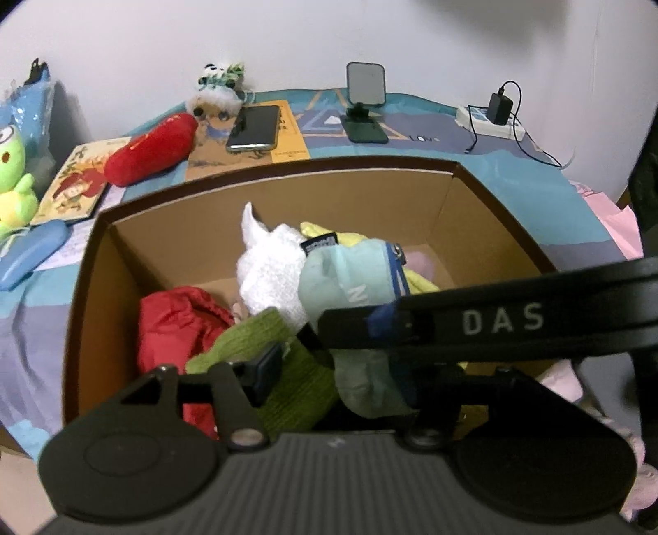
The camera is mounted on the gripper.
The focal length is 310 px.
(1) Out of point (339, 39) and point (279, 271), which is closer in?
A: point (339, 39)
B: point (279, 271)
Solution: B
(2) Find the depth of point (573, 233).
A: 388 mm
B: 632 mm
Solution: A
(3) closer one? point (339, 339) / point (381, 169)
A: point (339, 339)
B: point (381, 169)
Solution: A
